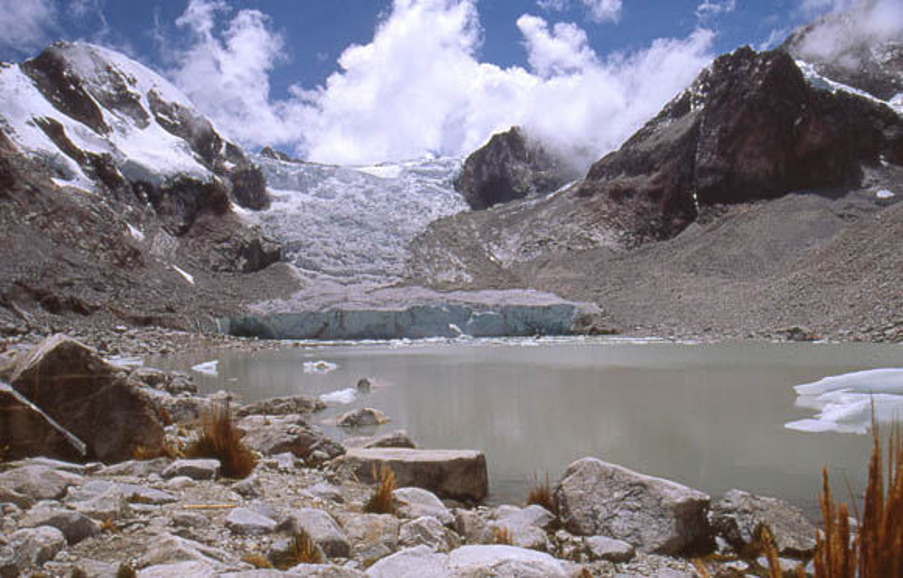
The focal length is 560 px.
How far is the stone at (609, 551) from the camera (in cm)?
354.7
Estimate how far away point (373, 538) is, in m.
3.133
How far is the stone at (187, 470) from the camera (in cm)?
389.3
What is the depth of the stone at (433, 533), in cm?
317.4
